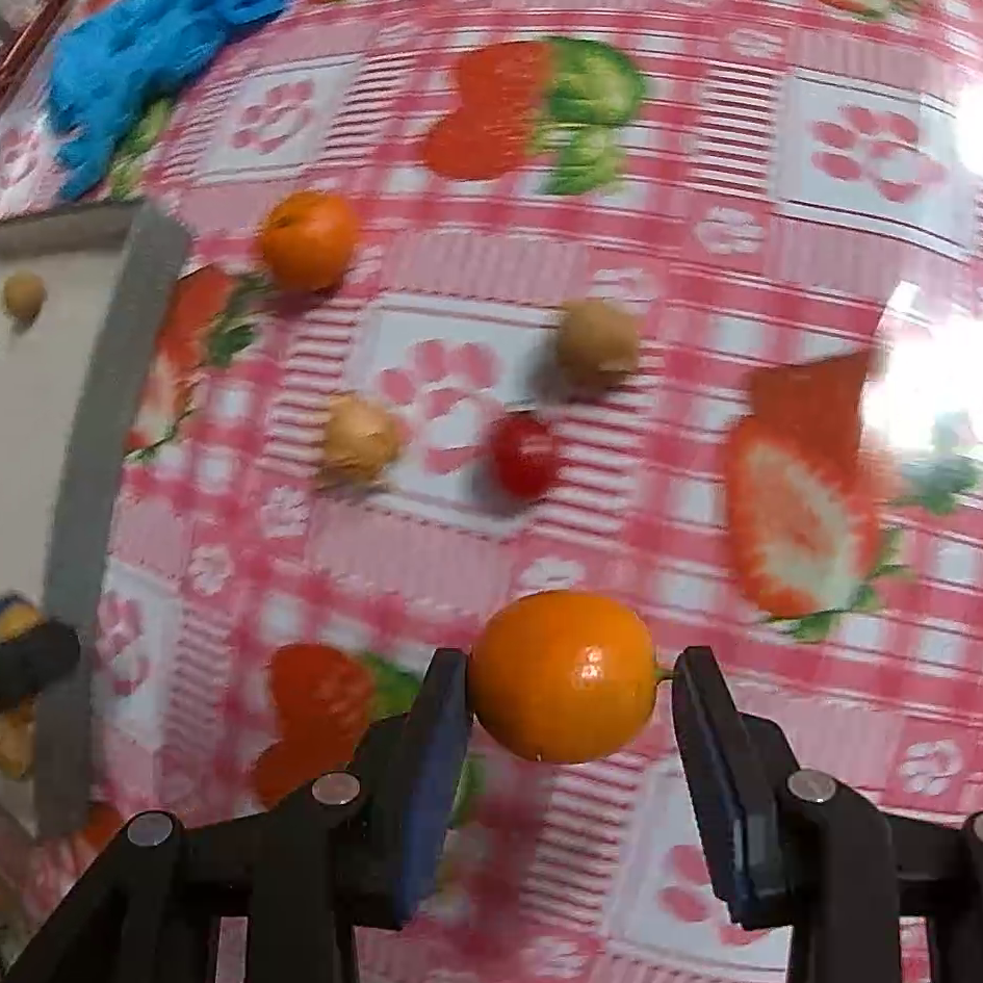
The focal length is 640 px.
Prompt: If the photo were rotated 90 degrees clockwise, which would be further left: the orange at <563, 676> or the red cherry tomato at <526, 454>?
Response: The orange

Prompt: Assuming they are the same real size, which would fill less of this camera's frame, the red cherry tomato at <526, 454> or the orange at <563, 676>?
Response: The red cherry tomato

